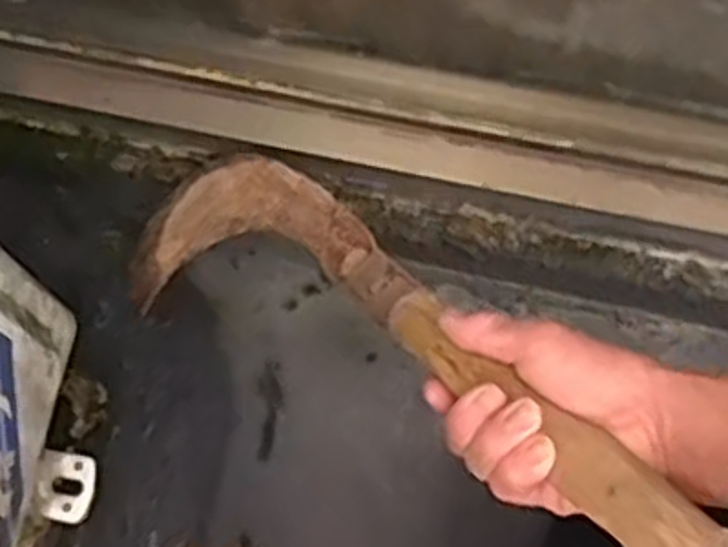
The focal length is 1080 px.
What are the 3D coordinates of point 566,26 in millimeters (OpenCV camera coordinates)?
(158, -193, 840)

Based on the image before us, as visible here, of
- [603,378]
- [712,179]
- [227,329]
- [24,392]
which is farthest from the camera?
[227,329]

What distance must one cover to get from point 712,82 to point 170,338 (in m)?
0.444

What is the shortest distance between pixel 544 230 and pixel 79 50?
33.2cm

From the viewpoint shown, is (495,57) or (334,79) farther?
(495,57)

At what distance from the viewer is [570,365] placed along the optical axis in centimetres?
48.0

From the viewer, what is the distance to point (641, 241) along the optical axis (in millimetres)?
713

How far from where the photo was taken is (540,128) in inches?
27.40

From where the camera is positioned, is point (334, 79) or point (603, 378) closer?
point (603, 378)

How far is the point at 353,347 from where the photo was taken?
745 millimetres

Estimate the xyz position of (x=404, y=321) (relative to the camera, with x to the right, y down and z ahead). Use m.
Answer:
(0.021, 0.025, 0.558)

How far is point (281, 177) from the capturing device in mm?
685

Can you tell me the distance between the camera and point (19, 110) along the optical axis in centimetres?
74.7

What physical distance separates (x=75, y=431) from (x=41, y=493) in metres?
0.045

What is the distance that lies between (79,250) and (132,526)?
215 millimetres

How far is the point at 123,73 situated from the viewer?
2.351ft

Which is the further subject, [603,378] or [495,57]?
[495,57]

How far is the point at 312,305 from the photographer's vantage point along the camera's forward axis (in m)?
0.761

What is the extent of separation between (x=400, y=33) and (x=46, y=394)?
0.426m

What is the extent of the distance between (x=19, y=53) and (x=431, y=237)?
1.001 ft

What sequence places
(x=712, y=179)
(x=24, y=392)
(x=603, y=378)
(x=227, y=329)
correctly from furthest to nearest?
(x=227, y=329)
(x=712, y=179)
(x=24, y=392)
(x=603, y=378)

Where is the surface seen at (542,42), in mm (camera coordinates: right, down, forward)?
(140, -180, 841)

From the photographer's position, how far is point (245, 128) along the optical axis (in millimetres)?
718
